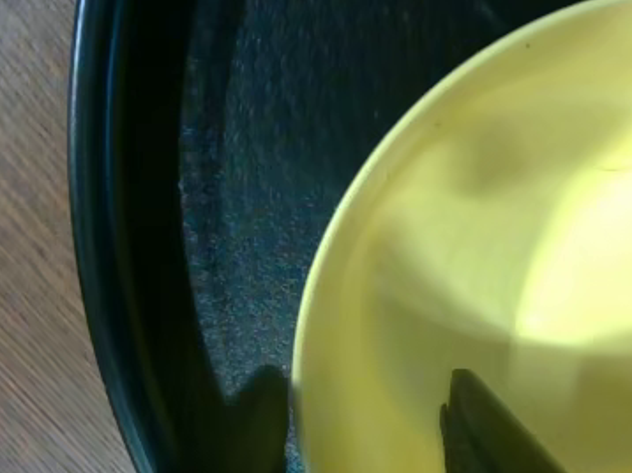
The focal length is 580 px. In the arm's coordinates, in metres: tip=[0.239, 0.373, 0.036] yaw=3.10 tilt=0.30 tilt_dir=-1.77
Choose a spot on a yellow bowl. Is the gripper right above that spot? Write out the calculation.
Yellow bowl: pixel (627, 233)
Where the gripper would land: (358, 362)
Error right in the picture ~ 0.056 m
Error up in the picture ~ 0.021 m
Picture right, in the arm's axes = (cos(yaw), sin(yaw)) = (cos(3.10), sin(3.10)) = (-0.999, 0.042)
Picture up, in the arm's axes = (-sin(yaw), cos(yaw)) = (-0.042, -0.999)
Move = error right * picture right + error up * picture up = 0.056 * (-0.999, 0.042) + 0.021 * (-0.042, -0.999) = (-0.057, -0.019) m
Goal = tip + move = (0.239, 0.373) + (-0.057, -0.019) = (0.182, 0.354) m
Length of the move = sqrt((-0.057)**2 + (-0.019)**2) = 0.060 m
Lined up (within 0.02 m)? 0.060 >= 0.02, so no
